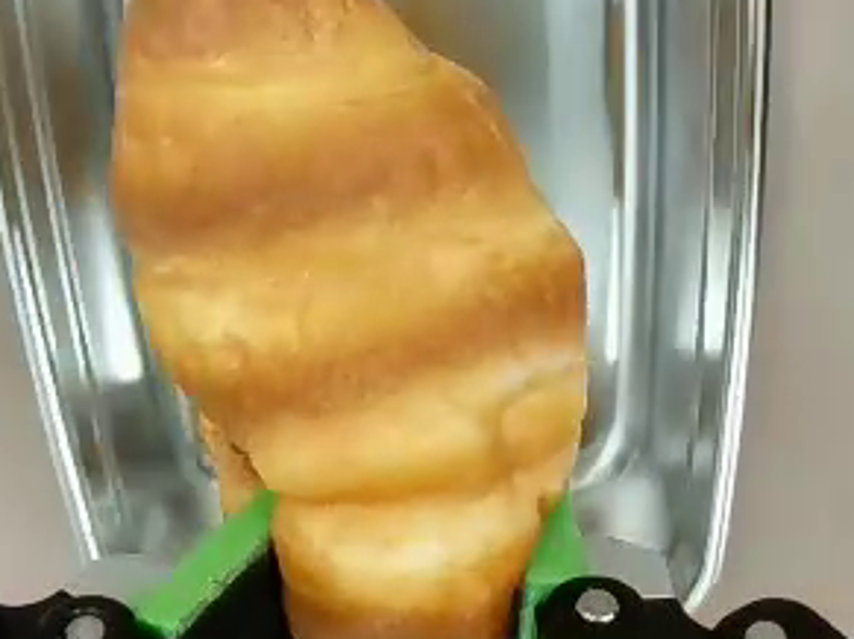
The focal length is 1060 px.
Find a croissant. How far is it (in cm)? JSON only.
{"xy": [359, 276], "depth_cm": 10.9}
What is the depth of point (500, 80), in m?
0.218
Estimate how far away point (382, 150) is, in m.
0.109
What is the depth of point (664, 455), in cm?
22.3
